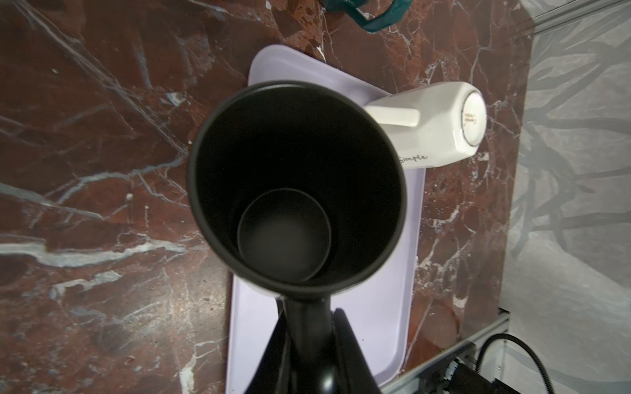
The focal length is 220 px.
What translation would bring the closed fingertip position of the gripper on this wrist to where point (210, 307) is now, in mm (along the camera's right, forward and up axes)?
(-96, 110, -45)

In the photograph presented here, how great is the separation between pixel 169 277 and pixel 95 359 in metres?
0.069

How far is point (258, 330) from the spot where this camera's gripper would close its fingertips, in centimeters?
16.5

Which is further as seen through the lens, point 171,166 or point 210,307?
point 210,307

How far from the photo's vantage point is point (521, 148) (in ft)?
2.012

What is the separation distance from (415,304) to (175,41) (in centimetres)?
45.0

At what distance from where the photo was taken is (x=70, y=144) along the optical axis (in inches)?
5.86

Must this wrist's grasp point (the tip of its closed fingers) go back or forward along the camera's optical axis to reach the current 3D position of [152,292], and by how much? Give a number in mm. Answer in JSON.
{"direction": "forward", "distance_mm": 86}

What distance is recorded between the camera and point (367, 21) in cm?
19.1

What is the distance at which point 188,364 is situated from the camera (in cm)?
19.9

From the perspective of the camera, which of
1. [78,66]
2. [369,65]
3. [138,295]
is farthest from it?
[369,65]

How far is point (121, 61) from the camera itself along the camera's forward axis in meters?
0.158

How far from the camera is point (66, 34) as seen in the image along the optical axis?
0.144m

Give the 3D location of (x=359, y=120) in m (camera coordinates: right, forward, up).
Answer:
(0.020, 0.097, 0.031)

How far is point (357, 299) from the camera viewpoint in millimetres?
299

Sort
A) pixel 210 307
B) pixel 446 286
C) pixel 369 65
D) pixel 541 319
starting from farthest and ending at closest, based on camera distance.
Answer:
1. pixel 541 319
2. pixel 446 286
3. pixel 369 65
4. pixel 210 307

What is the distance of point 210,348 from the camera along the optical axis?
8.17 inches

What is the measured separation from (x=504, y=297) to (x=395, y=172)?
2.600 feet

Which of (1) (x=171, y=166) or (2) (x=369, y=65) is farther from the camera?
(2) (x=369, y=65)

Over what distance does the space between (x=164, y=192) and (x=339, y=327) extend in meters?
0.172

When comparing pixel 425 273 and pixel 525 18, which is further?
pixel 525 18

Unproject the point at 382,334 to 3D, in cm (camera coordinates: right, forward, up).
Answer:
(10.2, 33.3, -19.4)

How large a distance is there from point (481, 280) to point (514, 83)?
0.434m

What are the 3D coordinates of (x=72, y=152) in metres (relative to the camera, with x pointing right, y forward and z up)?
(-0.164, 0.150, 0.028)

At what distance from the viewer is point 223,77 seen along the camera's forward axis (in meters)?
0.194

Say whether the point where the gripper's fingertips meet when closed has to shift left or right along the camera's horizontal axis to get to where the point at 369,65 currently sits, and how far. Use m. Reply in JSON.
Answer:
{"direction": "right", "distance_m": 0.070}

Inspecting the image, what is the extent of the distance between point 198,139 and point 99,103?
0.469 ft
